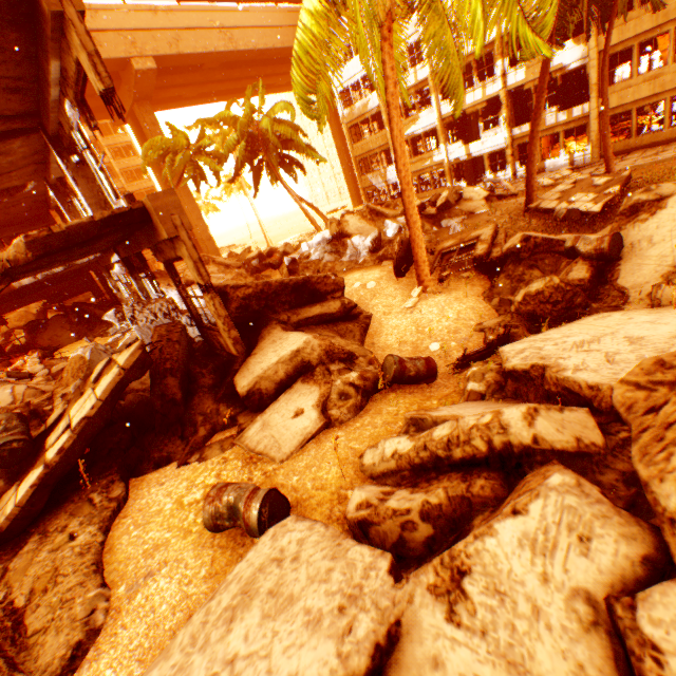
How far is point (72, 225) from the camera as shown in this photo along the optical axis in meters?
5.02

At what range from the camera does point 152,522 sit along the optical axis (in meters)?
4.59

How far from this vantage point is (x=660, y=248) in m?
5.98

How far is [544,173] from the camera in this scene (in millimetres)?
23172

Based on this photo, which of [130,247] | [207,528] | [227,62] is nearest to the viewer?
[207,528]

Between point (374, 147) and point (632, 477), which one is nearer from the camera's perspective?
point (632, 477)

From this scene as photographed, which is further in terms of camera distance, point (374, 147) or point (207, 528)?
point (374, 147)

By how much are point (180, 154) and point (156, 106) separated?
1732 centimetres

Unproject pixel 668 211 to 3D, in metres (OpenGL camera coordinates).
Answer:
(6.18, 2.36, -6.32)

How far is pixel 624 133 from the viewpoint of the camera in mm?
24828

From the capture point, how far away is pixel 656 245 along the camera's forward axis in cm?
609

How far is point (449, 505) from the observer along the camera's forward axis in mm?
2992

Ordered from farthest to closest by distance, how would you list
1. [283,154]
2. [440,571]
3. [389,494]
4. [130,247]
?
1. [283,154]
2. [130,247]
3. [389,494]
4. [440,571]

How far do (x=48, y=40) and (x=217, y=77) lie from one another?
1384 inches

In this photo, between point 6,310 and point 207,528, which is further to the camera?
point 6,310

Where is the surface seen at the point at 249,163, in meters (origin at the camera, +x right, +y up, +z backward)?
(-7.31, 14.49, -28.02)

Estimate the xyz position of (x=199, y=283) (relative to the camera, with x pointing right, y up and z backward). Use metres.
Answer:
(-2.57, 1.01, -6.25)

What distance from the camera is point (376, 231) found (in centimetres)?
1541

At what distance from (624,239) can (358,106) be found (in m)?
31.3

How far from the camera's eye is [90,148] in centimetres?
725

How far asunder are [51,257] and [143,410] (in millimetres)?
3419

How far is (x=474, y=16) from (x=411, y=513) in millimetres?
6305

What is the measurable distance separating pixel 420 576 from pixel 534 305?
20.1 feet
